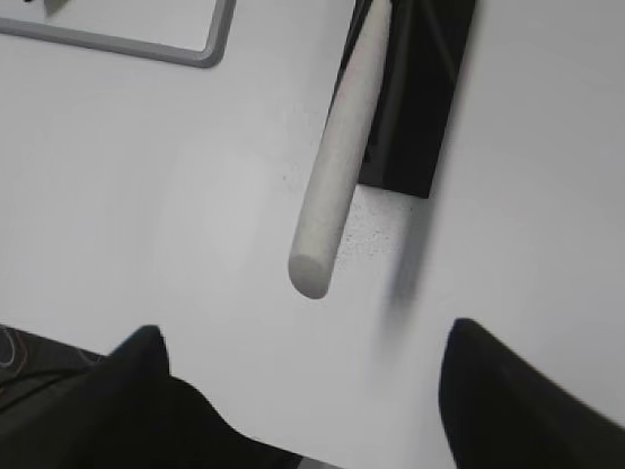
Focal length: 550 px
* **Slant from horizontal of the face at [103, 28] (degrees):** 2
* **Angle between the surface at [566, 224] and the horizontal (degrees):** 0
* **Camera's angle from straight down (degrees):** 11
